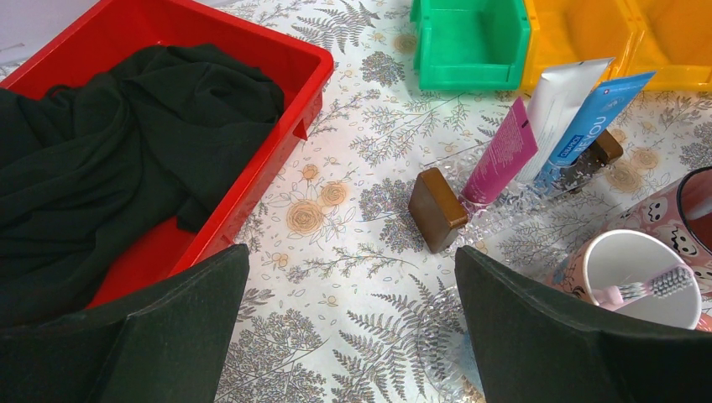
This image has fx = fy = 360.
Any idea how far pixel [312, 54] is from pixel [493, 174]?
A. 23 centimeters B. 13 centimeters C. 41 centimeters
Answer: A
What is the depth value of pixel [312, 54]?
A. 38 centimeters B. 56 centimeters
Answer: A
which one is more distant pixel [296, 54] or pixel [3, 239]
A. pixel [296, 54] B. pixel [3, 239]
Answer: A
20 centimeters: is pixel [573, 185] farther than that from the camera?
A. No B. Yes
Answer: B
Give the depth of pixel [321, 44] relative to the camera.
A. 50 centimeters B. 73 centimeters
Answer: A
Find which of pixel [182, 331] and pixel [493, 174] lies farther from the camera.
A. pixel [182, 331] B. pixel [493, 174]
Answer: B
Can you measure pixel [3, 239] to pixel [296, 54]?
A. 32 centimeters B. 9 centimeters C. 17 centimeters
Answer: A
